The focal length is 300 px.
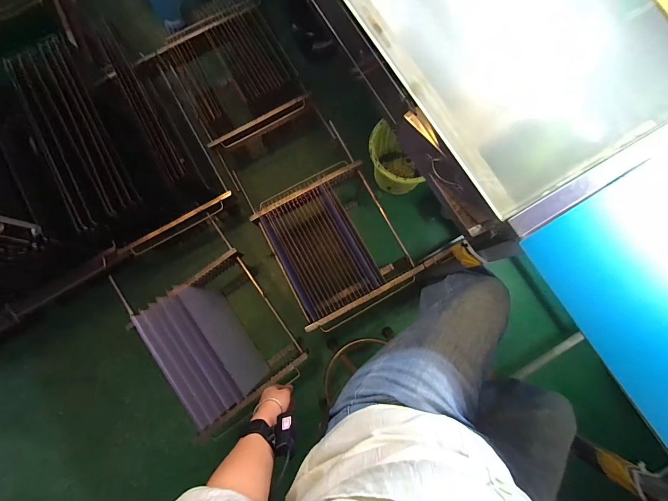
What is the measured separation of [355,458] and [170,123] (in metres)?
1.227

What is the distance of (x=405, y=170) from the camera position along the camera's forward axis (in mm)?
1222

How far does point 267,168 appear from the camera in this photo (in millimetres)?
1320

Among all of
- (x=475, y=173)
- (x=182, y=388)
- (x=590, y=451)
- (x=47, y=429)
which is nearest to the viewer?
(x=475, y=173)

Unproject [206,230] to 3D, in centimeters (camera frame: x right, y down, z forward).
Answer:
(-49.0, -7.6, 116.1)

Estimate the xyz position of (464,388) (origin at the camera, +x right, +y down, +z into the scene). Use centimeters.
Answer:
(21.8, 22.9, 50.0)

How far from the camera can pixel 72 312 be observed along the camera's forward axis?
3.934 ft

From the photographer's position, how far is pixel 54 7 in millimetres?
1075

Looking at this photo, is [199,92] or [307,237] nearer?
[307,237]

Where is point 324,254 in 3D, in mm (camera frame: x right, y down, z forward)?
(-28, 10, 913)

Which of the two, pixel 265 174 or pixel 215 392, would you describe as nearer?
pixel 215 392

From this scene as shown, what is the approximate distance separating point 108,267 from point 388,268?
98.2 cm

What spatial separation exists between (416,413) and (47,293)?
1.206 m

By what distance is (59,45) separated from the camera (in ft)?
3.001

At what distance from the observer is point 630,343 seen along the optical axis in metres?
1.005

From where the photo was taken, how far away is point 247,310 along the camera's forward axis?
1.179 m

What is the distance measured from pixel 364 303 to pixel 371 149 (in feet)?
1.718

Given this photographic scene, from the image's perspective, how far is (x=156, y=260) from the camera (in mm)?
1098

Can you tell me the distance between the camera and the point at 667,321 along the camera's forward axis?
88.0 cm

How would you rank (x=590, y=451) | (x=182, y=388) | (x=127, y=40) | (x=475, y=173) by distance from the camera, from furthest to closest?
1. (x=127, y=40)
2. (x=182, y=388)
3. (x=590, y=451)
4. (x=475, y=173)

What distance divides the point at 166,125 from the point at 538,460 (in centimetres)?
139.6

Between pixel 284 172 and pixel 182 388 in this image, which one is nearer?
pixel 182 388

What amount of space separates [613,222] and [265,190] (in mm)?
1245
